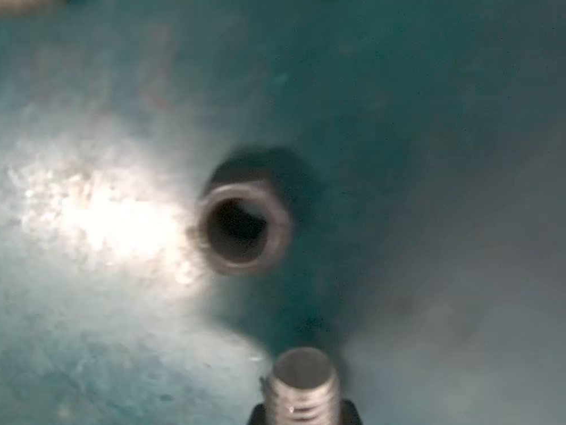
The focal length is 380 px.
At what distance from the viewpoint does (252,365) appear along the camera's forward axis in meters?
0.11

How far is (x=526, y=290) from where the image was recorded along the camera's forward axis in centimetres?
10.3

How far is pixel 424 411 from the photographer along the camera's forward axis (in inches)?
4.63

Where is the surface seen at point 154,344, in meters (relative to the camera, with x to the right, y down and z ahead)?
(-0.036, 0.034, 0.109)

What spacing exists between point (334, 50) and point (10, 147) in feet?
0.25

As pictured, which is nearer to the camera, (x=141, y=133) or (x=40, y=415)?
(x=141, y=133)

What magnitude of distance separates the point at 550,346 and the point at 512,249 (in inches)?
1.36

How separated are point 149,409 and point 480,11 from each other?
0.430 ft

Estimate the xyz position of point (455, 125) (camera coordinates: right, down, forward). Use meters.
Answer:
(0.041, -0.019, 0.088)

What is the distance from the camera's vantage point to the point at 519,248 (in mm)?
98

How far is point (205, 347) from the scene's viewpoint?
0.359 ft

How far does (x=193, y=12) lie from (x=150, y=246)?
5.3 centimetres

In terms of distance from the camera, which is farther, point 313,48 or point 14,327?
point 14,327

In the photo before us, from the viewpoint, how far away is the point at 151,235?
98mm

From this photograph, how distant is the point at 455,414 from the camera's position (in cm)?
11.8

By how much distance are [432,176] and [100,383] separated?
106mm

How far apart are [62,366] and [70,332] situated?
11 millimetres

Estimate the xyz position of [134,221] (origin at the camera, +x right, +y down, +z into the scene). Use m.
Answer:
(-0.036, 0.002, 0.096)

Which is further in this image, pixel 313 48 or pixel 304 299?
pixel 304 299

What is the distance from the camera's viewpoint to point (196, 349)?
11.0cm

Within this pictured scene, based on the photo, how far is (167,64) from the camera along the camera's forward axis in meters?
0.08
